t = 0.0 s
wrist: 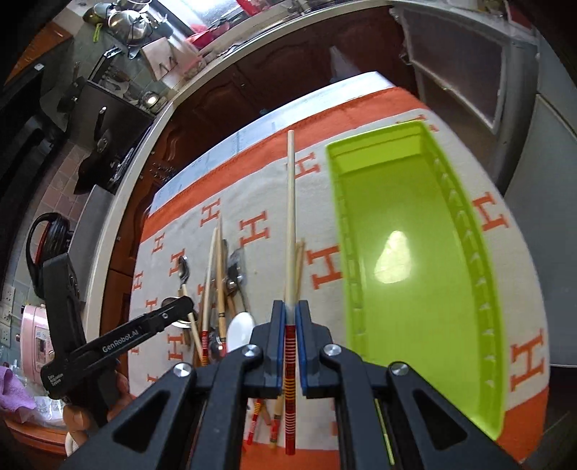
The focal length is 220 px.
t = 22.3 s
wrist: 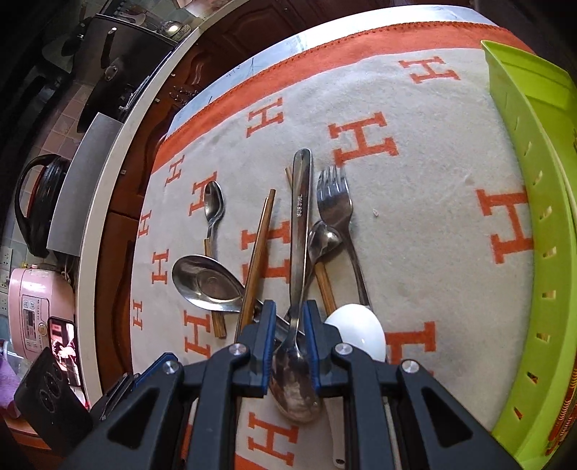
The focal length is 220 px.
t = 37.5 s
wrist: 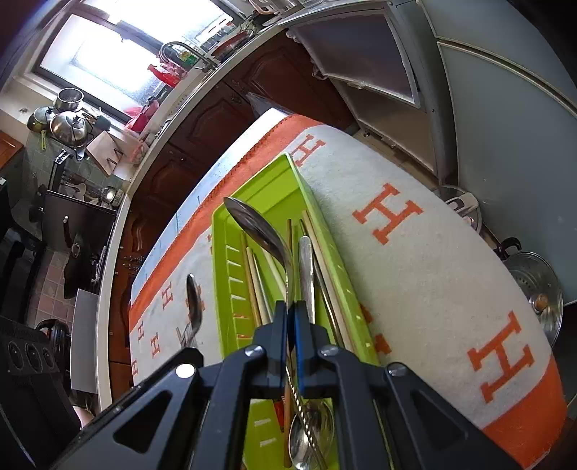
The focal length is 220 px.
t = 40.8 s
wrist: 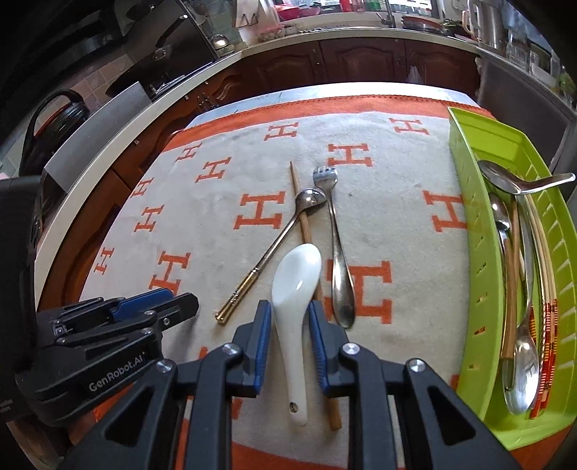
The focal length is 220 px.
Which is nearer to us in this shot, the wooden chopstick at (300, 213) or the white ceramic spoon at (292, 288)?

white ceramic spoon

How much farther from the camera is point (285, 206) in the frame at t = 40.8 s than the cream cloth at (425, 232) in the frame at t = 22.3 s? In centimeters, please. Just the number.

8.9

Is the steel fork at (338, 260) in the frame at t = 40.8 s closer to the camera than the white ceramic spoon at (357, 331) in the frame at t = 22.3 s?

No

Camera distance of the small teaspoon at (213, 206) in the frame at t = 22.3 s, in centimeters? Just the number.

19.7

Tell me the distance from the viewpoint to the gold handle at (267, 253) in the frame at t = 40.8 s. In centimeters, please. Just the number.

17.1

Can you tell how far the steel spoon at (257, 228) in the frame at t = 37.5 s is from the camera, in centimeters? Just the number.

13.3

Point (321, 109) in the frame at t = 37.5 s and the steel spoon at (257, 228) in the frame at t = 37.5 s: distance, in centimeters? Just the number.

106.7

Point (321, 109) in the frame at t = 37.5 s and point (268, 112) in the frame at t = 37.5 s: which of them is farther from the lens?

point (321, 109) in the frame at t = 37.5 s

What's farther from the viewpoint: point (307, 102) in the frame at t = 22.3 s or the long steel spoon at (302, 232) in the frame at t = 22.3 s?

point (307, 102) in the frame at t = 22.3 s

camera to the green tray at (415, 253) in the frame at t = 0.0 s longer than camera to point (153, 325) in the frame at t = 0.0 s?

Yes

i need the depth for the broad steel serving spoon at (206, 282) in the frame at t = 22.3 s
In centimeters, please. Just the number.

16.6

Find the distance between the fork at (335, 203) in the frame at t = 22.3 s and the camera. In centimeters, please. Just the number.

12.0

